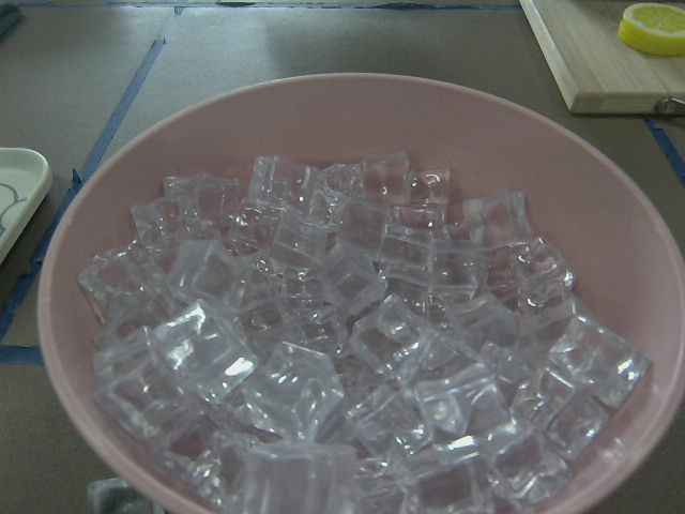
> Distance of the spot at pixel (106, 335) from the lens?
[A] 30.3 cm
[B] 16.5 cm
B
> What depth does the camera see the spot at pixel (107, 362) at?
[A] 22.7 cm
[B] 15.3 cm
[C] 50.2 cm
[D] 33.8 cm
B
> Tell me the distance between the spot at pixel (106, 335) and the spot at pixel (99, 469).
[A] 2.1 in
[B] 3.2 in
B
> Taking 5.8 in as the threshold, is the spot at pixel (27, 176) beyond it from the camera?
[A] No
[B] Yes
B
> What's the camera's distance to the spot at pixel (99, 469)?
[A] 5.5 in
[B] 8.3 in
B
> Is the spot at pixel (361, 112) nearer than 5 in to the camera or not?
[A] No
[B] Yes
A
